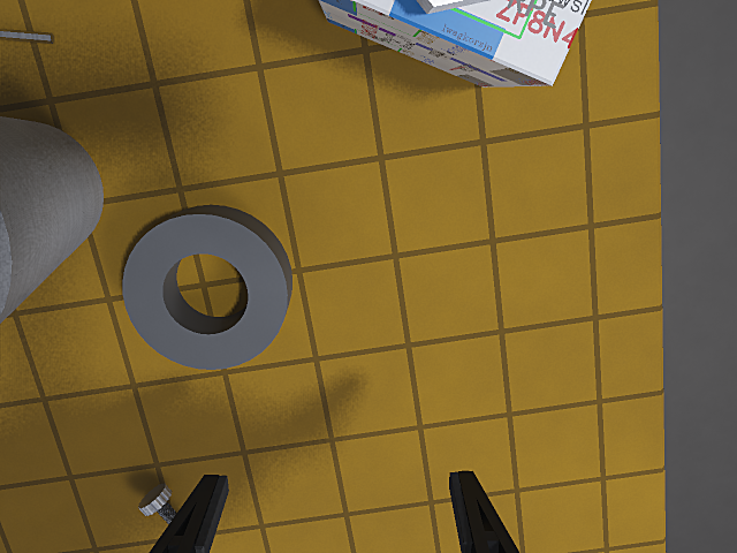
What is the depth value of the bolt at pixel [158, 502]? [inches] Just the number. 10.4
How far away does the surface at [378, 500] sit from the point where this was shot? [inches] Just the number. 11.1
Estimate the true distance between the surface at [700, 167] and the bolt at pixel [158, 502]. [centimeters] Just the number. 109.2
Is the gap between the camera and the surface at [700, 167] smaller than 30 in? no
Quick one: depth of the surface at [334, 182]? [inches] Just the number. 9.4
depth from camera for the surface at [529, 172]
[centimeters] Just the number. 23.9
